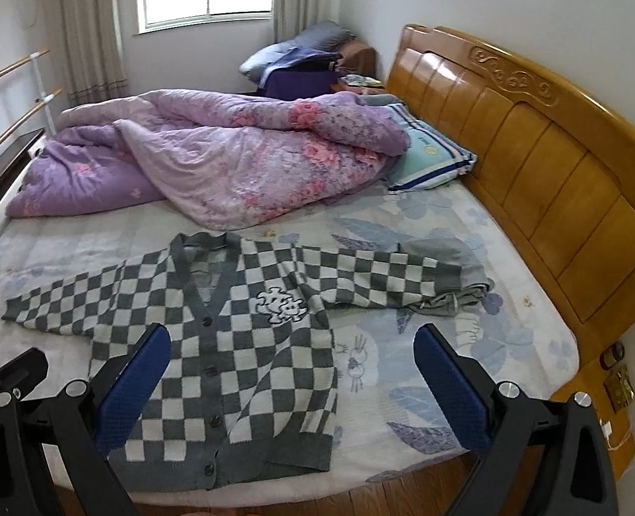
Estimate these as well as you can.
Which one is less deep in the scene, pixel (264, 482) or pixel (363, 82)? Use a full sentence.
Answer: Between pixel (264, 482) and pixel (363, 82), the one closer to the camera is pixel (264, 482).
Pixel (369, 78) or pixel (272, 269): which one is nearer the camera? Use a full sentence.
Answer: Between pixel (369, 78) and pixel (272, 269), the one closer to the camera is pixel (272, 269).
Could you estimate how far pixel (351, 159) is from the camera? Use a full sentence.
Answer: The distance from the camera to pixel (351, 159) comes out to 969 millimeters.
